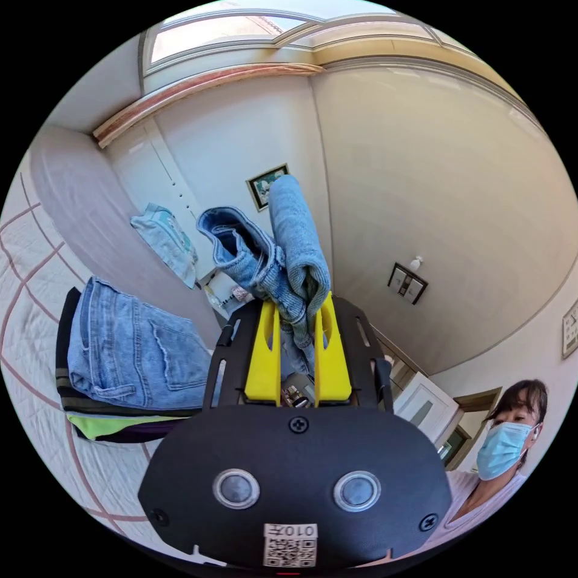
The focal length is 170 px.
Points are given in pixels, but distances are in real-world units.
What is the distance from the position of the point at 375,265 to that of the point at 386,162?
1.797 meters

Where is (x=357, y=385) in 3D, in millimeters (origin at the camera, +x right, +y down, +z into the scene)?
(29, 41, 62)

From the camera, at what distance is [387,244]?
237.2 centimetres

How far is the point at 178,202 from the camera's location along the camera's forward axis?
5.365ft

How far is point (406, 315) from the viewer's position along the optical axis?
2792mm

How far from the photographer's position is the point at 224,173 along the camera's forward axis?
5.808 ft

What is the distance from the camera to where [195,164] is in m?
1.512

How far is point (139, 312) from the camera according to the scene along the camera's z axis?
29.1cm

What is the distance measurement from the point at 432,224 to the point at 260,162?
2342 mm

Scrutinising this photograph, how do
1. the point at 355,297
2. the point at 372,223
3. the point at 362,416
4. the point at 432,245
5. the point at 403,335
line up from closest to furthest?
the point at 362,416 → the point at 432,245 → the point at 372,223 → the point at 403,335 → the point at 355,297

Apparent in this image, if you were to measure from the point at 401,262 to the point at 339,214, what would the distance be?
1.430 m

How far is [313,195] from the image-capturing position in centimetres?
270.6

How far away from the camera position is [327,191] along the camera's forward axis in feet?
9.152

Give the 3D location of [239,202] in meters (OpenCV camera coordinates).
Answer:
(-0.687, -1.194, 2.119)

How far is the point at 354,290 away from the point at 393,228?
2.092m

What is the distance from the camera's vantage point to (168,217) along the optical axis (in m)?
1.484

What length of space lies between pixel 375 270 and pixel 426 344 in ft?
6.170

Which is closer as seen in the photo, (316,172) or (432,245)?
(432,245)

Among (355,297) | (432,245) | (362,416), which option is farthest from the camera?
(355,297)

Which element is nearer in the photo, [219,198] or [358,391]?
[358,391]

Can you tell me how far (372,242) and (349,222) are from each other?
0.576m

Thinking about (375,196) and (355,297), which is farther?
(355,297)

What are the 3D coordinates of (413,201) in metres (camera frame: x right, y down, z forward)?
(1.526, -1.101, 1.596)
